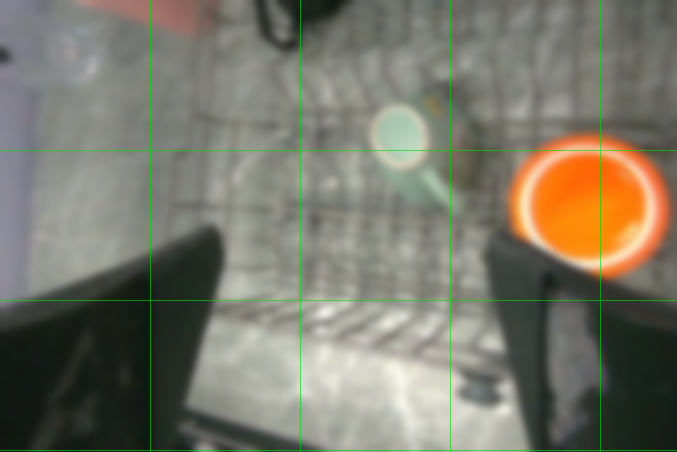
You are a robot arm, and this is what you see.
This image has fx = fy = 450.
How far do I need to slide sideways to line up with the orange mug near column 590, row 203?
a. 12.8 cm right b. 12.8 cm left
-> a
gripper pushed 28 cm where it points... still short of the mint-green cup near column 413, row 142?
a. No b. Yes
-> a
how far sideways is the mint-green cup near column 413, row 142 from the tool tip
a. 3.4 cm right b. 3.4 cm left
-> a
